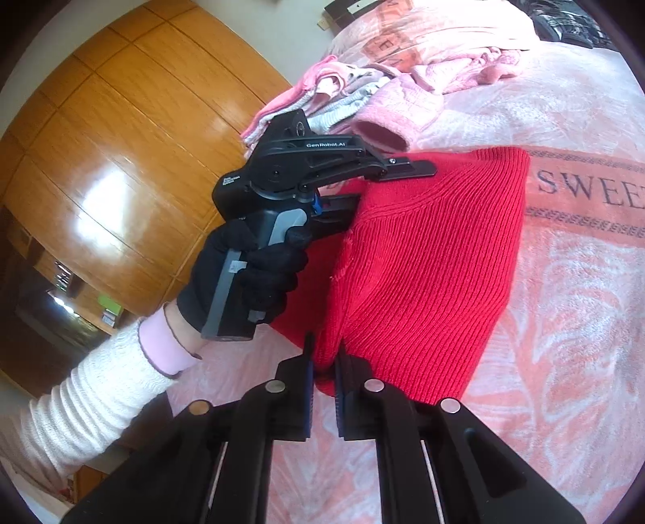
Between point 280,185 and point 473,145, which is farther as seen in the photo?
point 473,145

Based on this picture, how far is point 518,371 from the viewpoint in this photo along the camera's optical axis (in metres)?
0.13

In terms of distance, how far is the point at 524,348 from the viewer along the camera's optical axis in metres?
0.13

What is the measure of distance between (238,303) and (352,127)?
37.4 cm

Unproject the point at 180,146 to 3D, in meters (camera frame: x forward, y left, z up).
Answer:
(1.374, 1.014, 0.912)

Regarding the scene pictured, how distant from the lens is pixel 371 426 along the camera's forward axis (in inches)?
2.44

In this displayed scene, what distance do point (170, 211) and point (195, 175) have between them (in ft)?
1.02

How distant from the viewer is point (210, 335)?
16.1 centimetres

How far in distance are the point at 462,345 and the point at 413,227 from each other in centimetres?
8.6

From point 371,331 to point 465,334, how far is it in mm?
56

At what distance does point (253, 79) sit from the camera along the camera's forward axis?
1567 mm

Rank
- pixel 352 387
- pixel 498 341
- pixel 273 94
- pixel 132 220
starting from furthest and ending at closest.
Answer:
pixel 273 94
pixel 132 220
pixel 498 341
pixel 352 387

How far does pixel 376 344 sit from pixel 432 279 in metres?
0.05

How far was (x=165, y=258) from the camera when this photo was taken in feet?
4.87

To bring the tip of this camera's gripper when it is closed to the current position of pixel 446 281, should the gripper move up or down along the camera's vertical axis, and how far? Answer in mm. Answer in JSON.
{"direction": "up", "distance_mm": 31}

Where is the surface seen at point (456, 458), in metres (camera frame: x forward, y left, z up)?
(0.043, -0.034, -0.047)

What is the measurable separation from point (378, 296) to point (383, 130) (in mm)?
337

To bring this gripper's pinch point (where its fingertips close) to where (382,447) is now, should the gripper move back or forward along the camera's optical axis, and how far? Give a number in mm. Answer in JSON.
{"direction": "back", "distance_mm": 78}

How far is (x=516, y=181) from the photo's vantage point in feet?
0.49

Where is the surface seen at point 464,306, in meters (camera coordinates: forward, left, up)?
(0.130, -0.085, -0.020)

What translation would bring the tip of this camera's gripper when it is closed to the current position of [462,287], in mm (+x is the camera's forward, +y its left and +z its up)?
(5, -85, 28)

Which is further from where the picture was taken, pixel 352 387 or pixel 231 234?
pixel 231 234

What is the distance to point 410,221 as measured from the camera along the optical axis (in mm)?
164

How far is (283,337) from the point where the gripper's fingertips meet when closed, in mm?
196

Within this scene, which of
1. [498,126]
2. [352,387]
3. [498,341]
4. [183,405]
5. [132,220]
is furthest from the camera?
[132,220]

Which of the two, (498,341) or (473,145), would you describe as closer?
(498,341)

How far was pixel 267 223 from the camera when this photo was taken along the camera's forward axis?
0.20m
